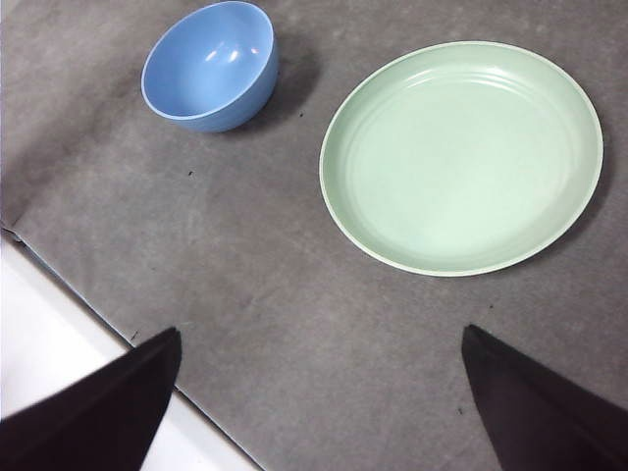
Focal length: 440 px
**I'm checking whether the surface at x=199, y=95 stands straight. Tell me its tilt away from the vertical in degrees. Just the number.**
61

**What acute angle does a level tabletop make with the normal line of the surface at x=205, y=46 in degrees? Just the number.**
33

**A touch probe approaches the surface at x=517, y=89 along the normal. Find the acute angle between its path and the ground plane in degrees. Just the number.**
60

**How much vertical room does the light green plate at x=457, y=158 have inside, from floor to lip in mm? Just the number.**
20

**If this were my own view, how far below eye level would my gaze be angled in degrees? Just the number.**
61

